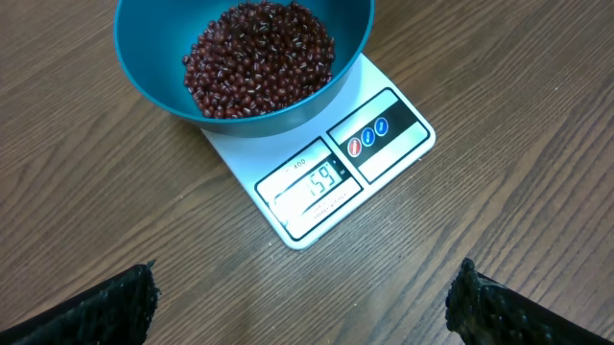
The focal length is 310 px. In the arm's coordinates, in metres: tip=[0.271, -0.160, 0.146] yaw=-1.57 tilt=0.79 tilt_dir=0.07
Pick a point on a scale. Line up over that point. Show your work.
Scale: at (310, 171)
Where the gripper would land: (319, 282)
Gap right in the image ≈ -0.006 m
Gap up in the image ≈ 0.084 m
Image right, in the arm's axes = (cos(yaw), sin(yaw)) = (cos(-1.57), sin(-1.57)) = (0.001, -1.000)
Image up, in the arm's axes = (-sin(yaw), cos(yaw)) = (1.000, 0.001)
Move = gap right × image right + gap up × image up = -0.006 × (0.001, -1.000) + 0.084 × (1.000, 0.001) = (0.084, 0.006) m
Target = tip + move = (0.271, -0.160) + (0.084, 0.006) = (0.355, -0.154) m
Distance to move = √(0.084² + 0.006²) = 0.084 m
Lined up before the move (within 0.02 m)? 0.084 ≥ 0.02, so no
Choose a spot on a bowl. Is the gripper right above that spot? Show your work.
Bowl: at (160, 25)
Where the gripper would land: (319, 282)
Gap right in the image ≈ -0.118 m
Gap up in the image ≈ 0.182 m
Image right, in the arm's axes = (cos(yaw), sin(yaw)) = (cos(-1.57), sin(-1.57)) = (0.001, -1.000)
Image up, in the arm's axes = (-sin(yaw), cos(yaw)) = (1.000, 0.001)
Move = gap right × image right + gap up × image up = -0.118 × (0.001, -1.000) + 0.182 × (1.000, 0.001) = (0.182, 0.118) m
Target = tip + move = (0.271, -0.160) + (0.182, 0.118) = (0.453, -0.042) m
Distance to move = √(0.182² + 0.118²) = 0.217 m
Lined up (within 0.02 m)? 0.217 ≥ 0.02, so no
